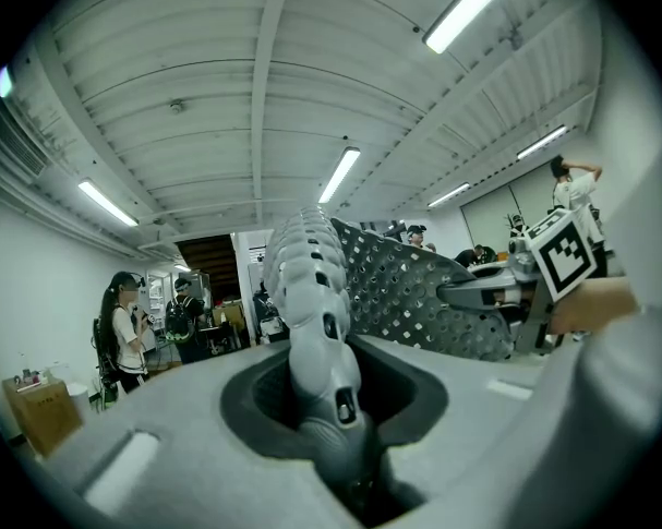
Can you tell how far the spot at pixel (200, 280) is from the camera? In m, please. Number only.

2.59

Which one is deeper in the image, the spot at pixel (274, 161) or the spot at pixel (322, 124)?

spot at pixel (274, 161)

Identify whichever of the spot at pixel (340, 137) and the spot at pixel (240, 183) lies farther from the camera.

spot at pixel (240, 183)

what depth is the spot at pixel (322, 375) at
In m, please. Number only.

0.07

dist the spot at pixel (354, 167) to the spot at pixel (274, 161)? In m, please. Number only.

1.18

Say the depth of the spot at pixel (354, 167). In m, please. Number only.

2.22

